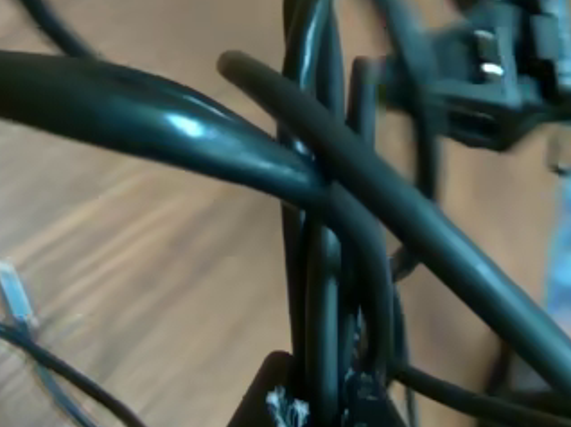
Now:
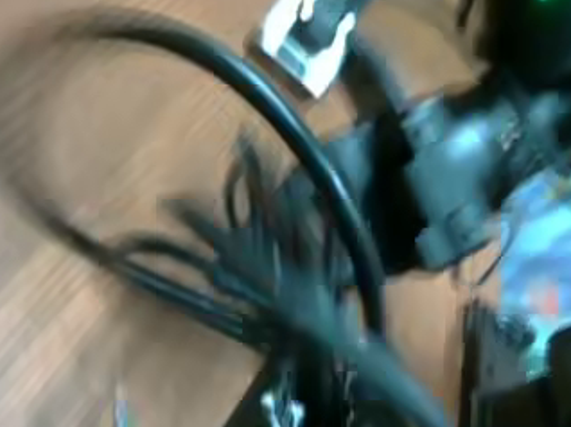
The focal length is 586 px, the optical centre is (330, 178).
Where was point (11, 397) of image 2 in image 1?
[119, 259]
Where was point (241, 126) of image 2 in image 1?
hidden
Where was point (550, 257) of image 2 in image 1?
out of view
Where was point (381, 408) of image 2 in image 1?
on the gripper
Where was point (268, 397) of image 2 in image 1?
on the gripper
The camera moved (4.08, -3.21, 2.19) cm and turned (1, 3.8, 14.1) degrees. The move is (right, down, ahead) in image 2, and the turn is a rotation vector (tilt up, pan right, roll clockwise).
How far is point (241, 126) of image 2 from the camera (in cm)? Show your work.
Same point in image 1: hidden, so can't triangulate
Depth ≈ 56.3 cm
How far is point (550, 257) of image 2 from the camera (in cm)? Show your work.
Same point in image 1: out of view, so can't triangulate
Depth ≈ 110.6 cm
